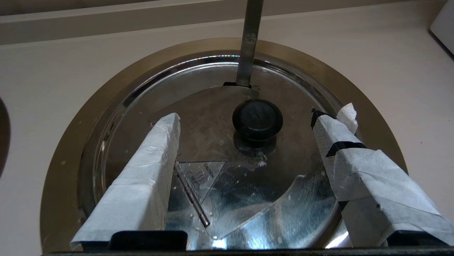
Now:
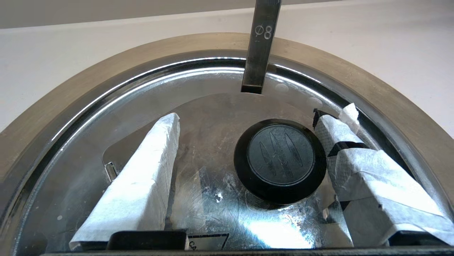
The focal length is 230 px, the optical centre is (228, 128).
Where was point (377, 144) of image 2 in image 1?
[326, 111]
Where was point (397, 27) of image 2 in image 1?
[355, 31]
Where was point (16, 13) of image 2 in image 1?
[84, 27]
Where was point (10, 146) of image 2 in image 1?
[94, 111]
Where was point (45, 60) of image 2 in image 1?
[104, 58]
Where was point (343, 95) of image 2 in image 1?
[306, 80]
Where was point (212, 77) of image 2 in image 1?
[218, 69]
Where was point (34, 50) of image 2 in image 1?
[96, 52]
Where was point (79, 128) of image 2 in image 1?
[133, 101]
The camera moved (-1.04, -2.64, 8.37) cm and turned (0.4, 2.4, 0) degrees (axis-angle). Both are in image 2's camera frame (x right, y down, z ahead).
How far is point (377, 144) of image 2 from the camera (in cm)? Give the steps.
Match in image 1: (326, 111)
Lens distortion: small
Without the rotation = (326, 111) rotated by (-0.4, -2.4, 0) degrees = (315, 113)
Disparity in x = 315 − 377 = -62 px
Pixels from centre = 315 − 228 = 87 px
Depth = (focal length × move right − pixels from centre × move ahead) ÷ disparity = (230 × (-1.04) − 87 × 8.37) ÷ (-62) = (-239.2 − 728.19) ÷ (-62) = -967.39 ÷ (-62) = 15.6 cm
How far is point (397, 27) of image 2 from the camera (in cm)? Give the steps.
Match in image 1: (355, 31)
Lens distortion: small
Without the rotation = (355, 31) rotated by (-0.4, -2.4, 0) degrees = (342, 35)
Disparity in x = 342 − 397 = -55 px
Pixels from centre = 342 − 228 = 114 px
Depth = (focal length × move right − pixels from centre × move ahead) ÷ disparity = (230 × (-1.04) − 114 × 8.37) ÷ (-55) = (-239.2 − 954.18) ÷ (-55) = -1193.38 ÷ (-55) = 21.7 cm
